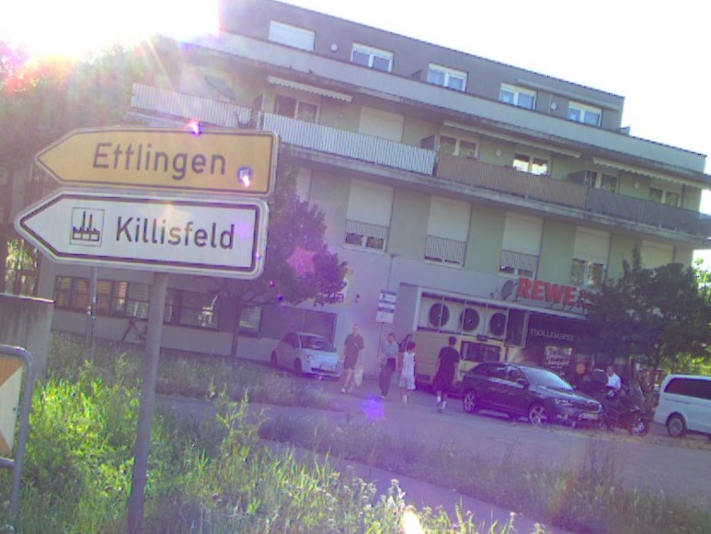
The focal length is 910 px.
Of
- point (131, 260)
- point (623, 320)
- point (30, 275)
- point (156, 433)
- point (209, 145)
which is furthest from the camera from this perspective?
point (30, 275)

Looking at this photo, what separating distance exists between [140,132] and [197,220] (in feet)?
84.0

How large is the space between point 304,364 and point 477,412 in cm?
874

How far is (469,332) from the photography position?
39340 mm

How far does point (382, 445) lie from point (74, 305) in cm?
2951

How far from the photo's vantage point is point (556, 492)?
9317mm

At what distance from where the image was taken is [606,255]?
43577 millimetres

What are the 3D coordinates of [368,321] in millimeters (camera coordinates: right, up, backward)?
(503, -2249, -38504)

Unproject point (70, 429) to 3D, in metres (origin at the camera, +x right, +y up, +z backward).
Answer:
(-2.34, -1.28, -7.25)

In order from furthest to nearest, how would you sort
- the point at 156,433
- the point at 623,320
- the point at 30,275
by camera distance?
the point at 30,275
the point at 623,320
the point at 156,433

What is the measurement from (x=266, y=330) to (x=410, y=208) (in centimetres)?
819

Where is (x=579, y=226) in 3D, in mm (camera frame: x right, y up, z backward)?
(10126, 1741, -42440)

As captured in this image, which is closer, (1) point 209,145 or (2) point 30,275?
(1) point 209,145

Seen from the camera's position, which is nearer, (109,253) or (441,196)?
(109,253)

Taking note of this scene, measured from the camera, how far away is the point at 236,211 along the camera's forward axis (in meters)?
4.76

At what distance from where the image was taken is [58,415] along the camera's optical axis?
7.80m

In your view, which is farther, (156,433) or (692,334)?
(692,334)

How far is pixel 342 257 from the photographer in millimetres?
38084

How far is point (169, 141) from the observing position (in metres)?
35.2

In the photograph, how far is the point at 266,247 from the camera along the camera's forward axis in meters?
4.75

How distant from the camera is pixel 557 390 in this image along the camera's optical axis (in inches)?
868

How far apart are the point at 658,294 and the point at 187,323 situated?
19292 mm

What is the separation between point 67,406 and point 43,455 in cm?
263
